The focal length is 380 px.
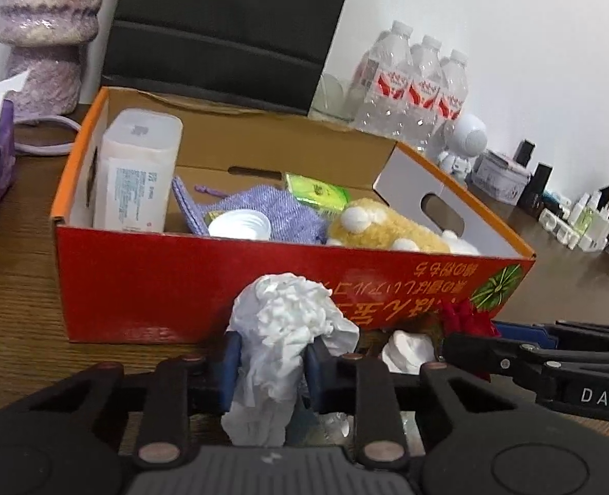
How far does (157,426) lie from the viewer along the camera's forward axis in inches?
2.55

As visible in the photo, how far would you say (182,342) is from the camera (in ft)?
0.602

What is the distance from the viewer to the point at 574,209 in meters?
0.837

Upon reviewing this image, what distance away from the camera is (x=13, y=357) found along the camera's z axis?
0.451 ft

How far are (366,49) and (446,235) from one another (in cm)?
38.1

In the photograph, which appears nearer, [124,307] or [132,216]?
[124,307]

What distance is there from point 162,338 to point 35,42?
358 millimetres

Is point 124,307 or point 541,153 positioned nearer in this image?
point 124,307

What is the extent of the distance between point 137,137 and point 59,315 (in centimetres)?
10.4

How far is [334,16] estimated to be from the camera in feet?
1.277

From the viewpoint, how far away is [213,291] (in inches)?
6.53

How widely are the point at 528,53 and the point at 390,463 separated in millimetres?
830

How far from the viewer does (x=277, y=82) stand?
422 mm

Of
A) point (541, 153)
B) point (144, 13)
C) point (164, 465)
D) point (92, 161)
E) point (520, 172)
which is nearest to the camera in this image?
point (164, 465)

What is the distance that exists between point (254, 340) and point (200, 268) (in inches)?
1.67

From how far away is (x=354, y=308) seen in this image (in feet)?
0.694

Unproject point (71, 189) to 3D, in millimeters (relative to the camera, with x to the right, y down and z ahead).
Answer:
(-101, -26, 144)

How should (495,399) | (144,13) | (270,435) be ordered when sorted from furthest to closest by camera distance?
1. (144,13)
2. (270,435)
3. (495,399)

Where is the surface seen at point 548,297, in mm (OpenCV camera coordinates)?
(298, 60, 397)

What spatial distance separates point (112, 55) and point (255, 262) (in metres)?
0.332

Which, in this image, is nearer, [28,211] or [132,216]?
[132,216]

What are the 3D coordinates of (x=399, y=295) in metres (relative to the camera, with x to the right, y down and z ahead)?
(0.056, 0.028, 0.220)

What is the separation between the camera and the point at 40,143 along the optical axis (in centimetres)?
30.7
